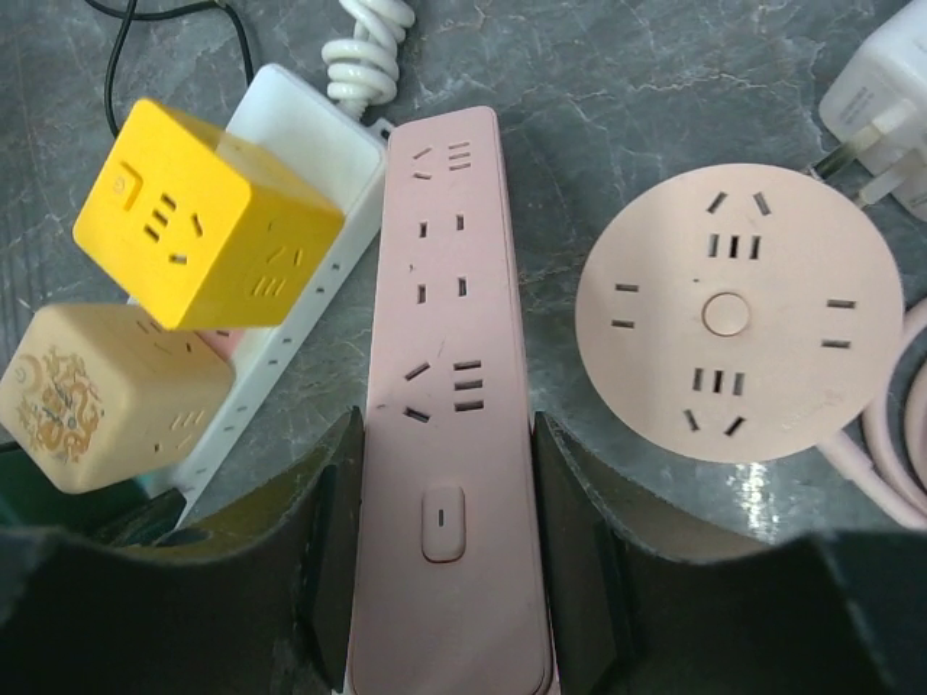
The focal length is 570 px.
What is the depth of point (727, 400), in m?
0.19
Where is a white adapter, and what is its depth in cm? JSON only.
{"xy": [874, 107], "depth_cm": 16.5}
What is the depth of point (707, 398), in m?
0.19
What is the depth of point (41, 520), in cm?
22.2
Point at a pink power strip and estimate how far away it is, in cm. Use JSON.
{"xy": [449, 594], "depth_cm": 11.4}
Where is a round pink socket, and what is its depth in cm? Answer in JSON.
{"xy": [742, 303], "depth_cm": 18.5}
